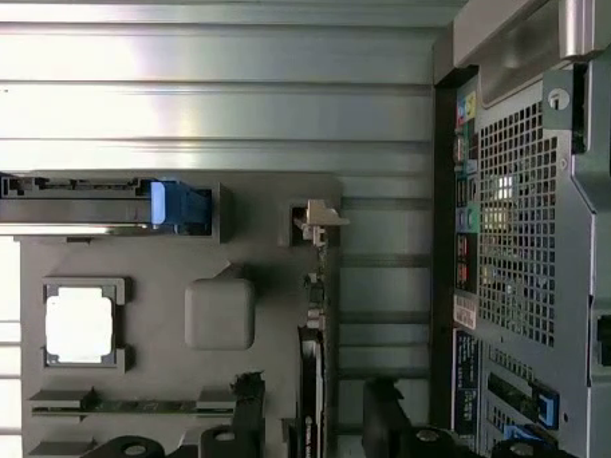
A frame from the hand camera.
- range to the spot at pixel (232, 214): 360mm
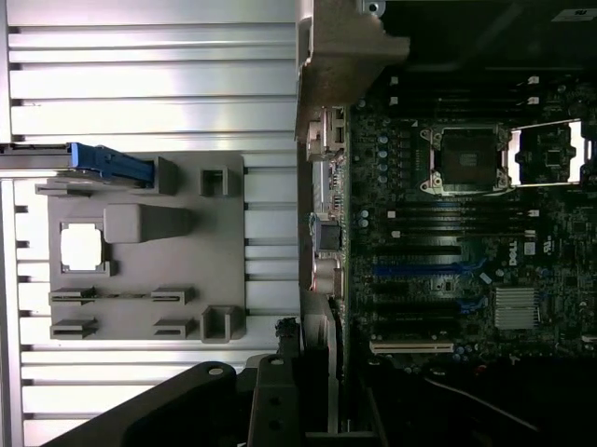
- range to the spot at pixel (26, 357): 421mm
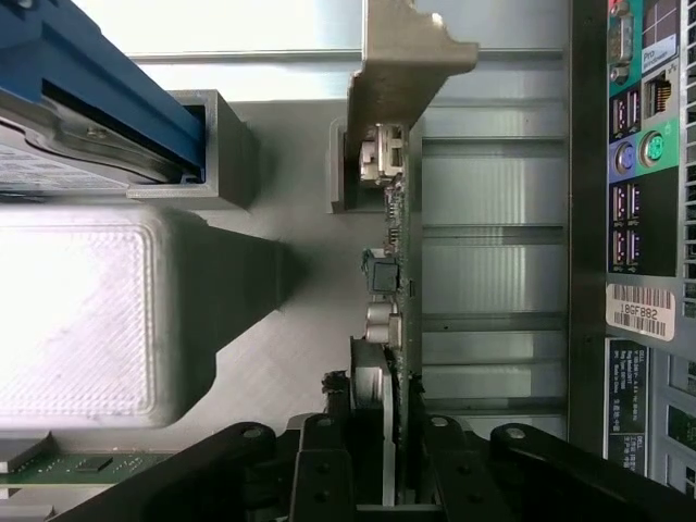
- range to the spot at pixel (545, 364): 196mm
